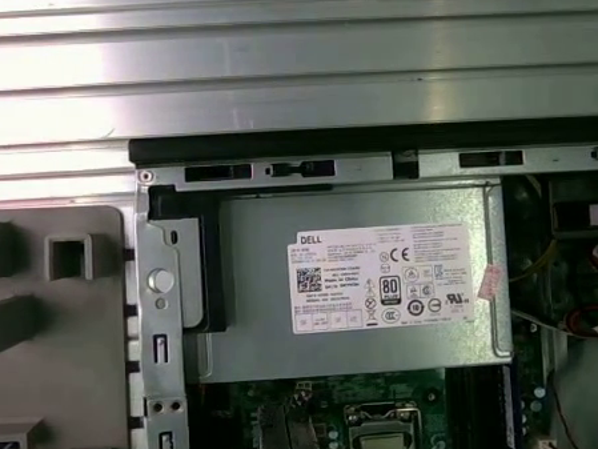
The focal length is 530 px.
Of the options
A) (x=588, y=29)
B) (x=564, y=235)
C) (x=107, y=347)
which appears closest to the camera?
(x=564, y=235)

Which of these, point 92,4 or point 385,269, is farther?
point 92,4

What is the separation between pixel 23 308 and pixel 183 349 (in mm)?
193

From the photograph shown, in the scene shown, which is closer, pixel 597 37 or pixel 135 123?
pixel 135 123

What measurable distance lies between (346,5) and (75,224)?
253mm

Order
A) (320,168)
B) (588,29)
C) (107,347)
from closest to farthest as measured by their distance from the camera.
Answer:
(320,168) < (107,347) < (588,29)

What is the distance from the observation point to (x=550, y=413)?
384 millimetres

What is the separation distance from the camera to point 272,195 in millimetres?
220

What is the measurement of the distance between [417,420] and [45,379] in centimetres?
25.8

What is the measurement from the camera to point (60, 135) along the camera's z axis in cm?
36.4

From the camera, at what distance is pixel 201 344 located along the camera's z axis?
216 mm

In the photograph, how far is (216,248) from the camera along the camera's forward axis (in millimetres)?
207

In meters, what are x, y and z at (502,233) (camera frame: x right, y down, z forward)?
(0.086, 0.004, 0.231)

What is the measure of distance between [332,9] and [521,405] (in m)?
0.299

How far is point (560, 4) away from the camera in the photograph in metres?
0.407

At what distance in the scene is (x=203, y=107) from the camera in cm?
37.6

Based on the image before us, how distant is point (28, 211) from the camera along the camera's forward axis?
35.6cm

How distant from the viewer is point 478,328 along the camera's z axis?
229 millimetres

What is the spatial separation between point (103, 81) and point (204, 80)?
2.88 inches

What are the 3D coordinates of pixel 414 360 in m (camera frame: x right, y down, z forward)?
(0.048, 0.057, 0.226)

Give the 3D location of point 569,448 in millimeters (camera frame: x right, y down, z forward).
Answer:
(188, 156, 384)

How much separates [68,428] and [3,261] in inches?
4.90

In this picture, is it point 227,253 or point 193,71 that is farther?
point 193,71
